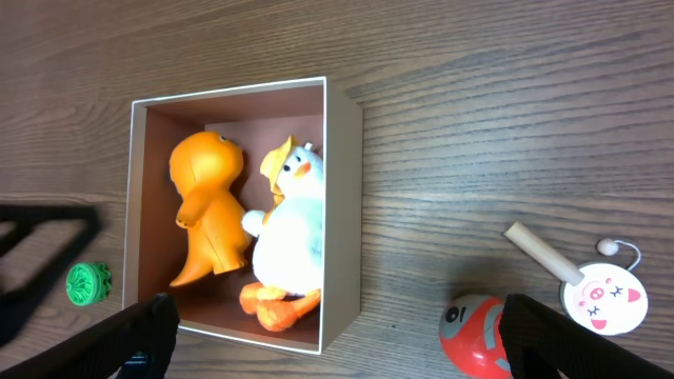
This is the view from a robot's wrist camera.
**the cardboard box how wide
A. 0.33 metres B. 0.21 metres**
B

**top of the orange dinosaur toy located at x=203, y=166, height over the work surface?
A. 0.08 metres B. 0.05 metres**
A

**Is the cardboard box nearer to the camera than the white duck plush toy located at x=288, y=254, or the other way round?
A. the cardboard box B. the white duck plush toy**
B

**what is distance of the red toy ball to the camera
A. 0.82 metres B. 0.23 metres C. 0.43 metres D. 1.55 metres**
B

